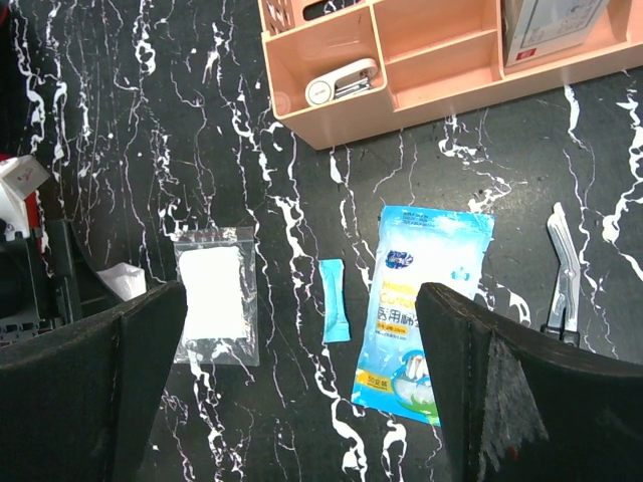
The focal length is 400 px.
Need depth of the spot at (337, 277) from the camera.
35.7 cm.
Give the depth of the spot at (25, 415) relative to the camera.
6.6 cm.
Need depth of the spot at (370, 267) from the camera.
35.3 cm.
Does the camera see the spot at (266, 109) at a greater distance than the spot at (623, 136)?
Yes.
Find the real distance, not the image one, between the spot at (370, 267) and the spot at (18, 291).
29.4 cm.
